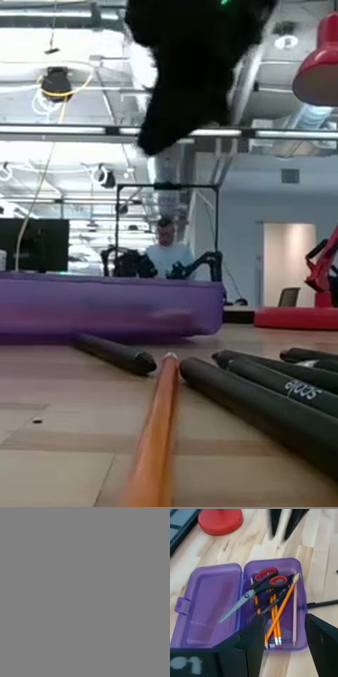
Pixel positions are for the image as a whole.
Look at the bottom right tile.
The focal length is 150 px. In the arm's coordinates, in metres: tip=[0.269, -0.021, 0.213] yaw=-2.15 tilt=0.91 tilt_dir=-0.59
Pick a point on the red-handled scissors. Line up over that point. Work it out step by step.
Red-handled scissors: pixel (263, 584)
Where the gripper would land: (276, 663)
Offset right in the image ≈ -0.032 m
Offset up in the image ≈ 0.169 m
Image right, in the arm's axes = (cos(yaw), sin(yaw)) = (cos(-2.15), sin(-2.15)) = (-0.547, -0.837)
Image up, in the arm's axes = (-sin(yaw), cos(yaw)) = (0.837, -0.547)
Move = offset right * image right + offset up * image up = -0.032 * (-0.547, -0.837) + 0.169 * (0.837, -0.547) = (0.159, -0.066) m
Goal = tip + move = (0.269, -0.021) + (0.159, -0.066) = (0.428, -0.087) m
Length of the move = sqrt(0.159^2 + (-0.066)^2) = 0.172 m
Lined up to begin with (within 0.02 m)? 0.172 >= 0.02, so no
